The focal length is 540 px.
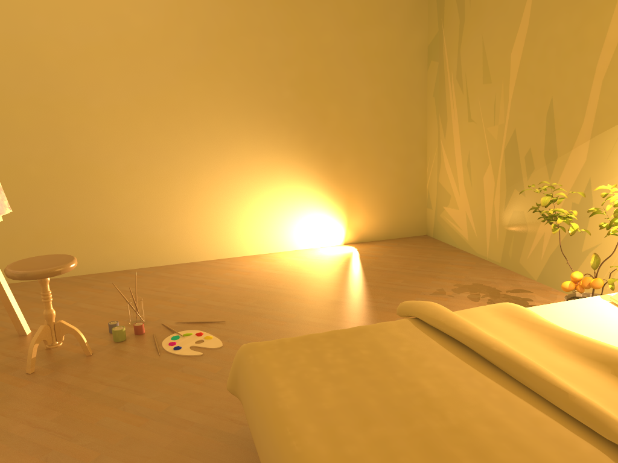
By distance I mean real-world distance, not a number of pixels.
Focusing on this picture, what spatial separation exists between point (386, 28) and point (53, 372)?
3856 mm

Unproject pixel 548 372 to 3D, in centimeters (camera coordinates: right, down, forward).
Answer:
(71, 42, 159)

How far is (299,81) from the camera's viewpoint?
15.4 feet

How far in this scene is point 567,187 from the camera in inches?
137

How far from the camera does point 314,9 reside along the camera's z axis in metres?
4.61

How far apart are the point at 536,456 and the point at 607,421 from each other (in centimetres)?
22

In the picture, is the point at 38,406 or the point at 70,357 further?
the point at 70,357

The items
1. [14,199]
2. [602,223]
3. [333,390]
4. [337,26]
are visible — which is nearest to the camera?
[333,390]

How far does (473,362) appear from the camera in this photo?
70.9 inches

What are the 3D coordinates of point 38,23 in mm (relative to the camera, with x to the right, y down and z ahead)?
(-2039, -1575, 4042)

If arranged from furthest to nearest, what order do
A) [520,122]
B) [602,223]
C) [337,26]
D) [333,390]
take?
[337,26], [520,122], [602,223], [333,390]

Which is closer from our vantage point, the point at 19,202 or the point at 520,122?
the point at 520,122

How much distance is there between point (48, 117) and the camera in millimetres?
4188

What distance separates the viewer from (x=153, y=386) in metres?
2.60

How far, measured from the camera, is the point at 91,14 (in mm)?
4132

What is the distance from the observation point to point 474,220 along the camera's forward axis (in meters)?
4.53

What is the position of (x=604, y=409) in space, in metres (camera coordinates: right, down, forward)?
(0.77, 0.47, 1.40)

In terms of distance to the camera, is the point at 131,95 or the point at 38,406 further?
the point at 131,95

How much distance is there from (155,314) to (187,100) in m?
1.88

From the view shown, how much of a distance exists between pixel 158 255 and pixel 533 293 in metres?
3.01

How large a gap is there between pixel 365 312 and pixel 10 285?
2900 mm

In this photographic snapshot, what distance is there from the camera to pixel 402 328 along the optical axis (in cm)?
210

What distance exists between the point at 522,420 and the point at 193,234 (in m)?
3.64
